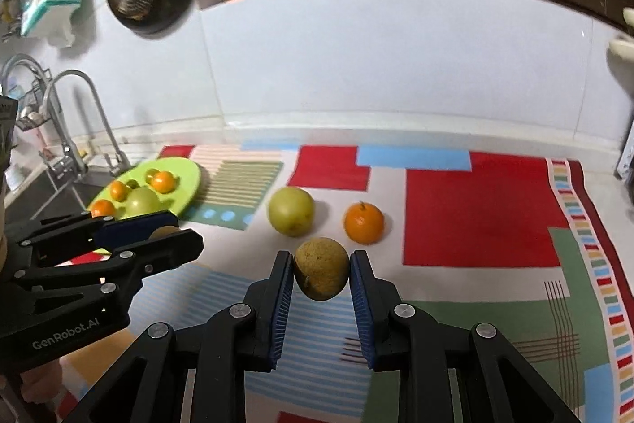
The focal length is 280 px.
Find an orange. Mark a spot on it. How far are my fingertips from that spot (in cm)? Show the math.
Where the fingertips would meet: at (323, 260), depth ≈ 12.9 cm
Orange: at (362, 218), depth ≈ 25.4 cm
Ahead = object depth − fingertip depth = 25.4 − 12.9 = 12.5 cm
Right of the fingertips ≈ 3.8 cm
Down from the fingertips ≈ -0.4 cm
Straight-line distance = √(ahead² + right² + down²) = √(12.5² + 3.8² + (-0.4)²) = 13.1 cm
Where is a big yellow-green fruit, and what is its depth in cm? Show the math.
Position in the image: (290, 208)
Opposite edges: (290, 186), (290, 236)
Size in pixels = 236 − 186 = 50 px
Physical size ≈ 5.0 cm
Distance = focal length × physical size / size in pixels = 280 × 5.0 / 50 = 28.0 cm
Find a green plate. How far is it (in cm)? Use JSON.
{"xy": [186, 169], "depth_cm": 39.9}
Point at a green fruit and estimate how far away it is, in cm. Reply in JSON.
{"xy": [143, 200], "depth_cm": 29.6}
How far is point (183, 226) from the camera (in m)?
0.31
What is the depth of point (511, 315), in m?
0.17
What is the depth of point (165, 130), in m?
0.49
